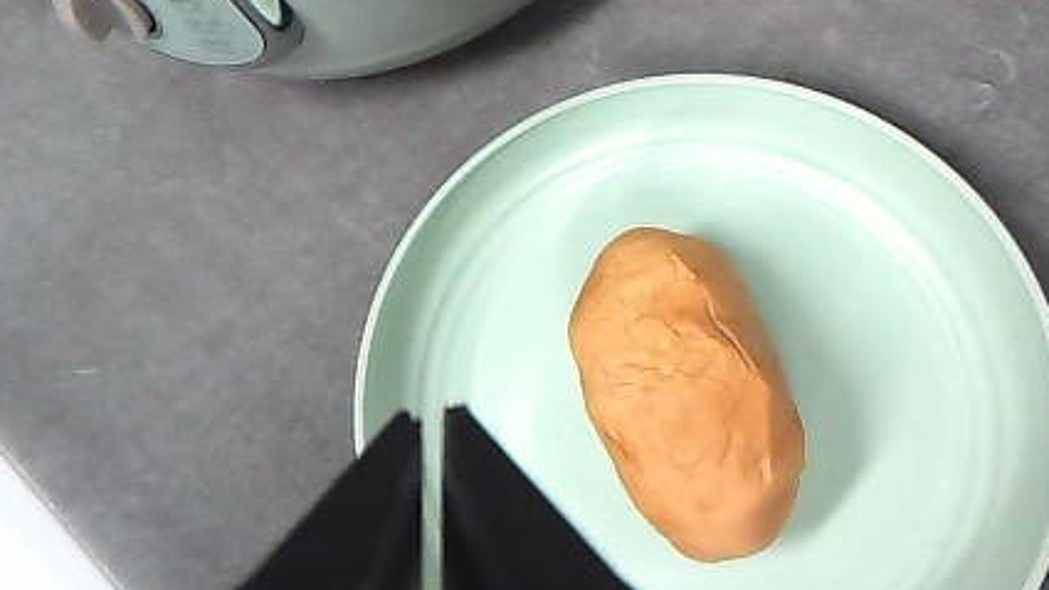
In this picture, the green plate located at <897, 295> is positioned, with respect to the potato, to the right.
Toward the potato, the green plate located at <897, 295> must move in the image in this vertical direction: down.
